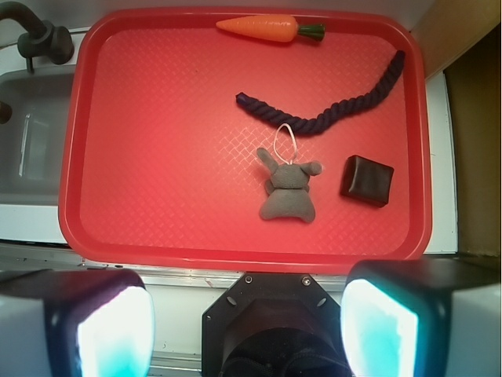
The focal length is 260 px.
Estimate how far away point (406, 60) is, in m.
0.28
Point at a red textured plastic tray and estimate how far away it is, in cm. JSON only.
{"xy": [157, 195], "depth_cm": 27.7}
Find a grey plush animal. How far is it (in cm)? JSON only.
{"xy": [287, 191], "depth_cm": 24.7}
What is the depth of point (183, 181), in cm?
27.8
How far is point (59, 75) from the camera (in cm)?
30.2
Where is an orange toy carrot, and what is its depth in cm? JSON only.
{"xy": [259, 29], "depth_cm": 27.8}
